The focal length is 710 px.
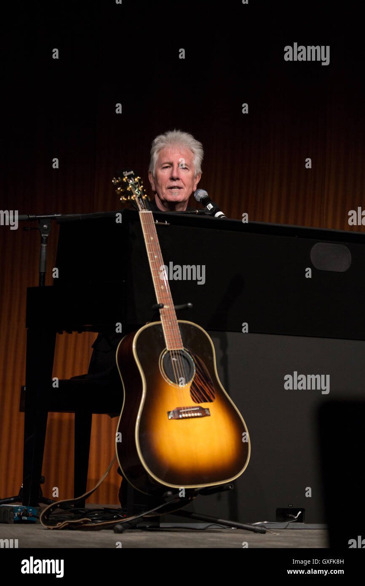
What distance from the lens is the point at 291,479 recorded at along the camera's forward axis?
2535 millimetres

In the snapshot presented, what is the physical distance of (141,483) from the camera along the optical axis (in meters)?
2.13

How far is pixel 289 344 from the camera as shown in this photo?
2627 mm

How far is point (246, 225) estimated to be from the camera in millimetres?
2562

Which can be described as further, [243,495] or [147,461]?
[243,495]

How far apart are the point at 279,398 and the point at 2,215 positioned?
99.5 inches

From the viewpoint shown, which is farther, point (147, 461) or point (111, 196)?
point (111, 196)

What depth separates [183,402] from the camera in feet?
7.14

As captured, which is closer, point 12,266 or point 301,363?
point 301,363

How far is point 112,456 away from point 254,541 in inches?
102

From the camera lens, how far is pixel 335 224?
4566 mm

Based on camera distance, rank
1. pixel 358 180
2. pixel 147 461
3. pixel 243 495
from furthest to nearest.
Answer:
pixel 358 180, pixel 243 495, pixel 147 461

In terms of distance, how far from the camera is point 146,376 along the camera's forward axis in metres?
2.17

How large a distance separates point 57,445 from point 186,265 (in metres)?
2.52

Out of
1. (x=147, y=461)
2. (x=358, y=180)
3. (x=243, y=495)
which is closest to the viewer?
(x=147, y=461)

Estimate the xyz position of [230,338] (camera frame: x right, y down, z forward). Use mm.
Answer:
(171, 162, 2543)

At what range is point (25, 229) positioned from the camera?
312cm

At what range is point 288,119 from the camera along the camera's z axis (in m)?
4.66

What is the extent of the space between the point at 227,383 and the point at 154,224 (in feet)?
2.04

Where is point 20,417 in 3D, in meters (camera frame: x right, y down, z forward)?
(-1.07, 0.82, 4.70)

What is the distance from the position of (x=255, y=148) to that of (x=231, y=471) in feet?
9.59

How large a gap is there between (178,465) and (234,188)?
2.85 m

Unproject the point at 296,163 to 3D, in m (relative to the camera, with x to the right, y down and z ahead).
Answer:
(0.74, -0.84, 4.62)
